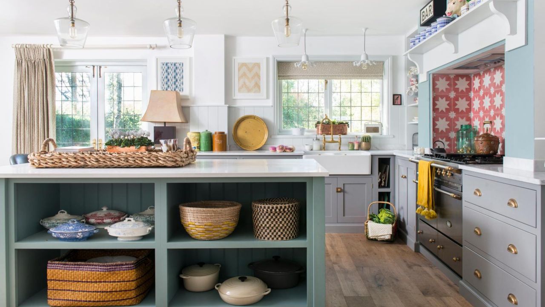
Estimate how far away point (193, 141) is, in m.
4.953
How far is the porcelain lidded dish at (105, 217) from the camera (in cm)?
224.0
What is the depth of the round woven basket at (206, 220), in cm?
202.1
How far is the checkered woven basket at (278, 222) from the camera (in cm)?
205.7
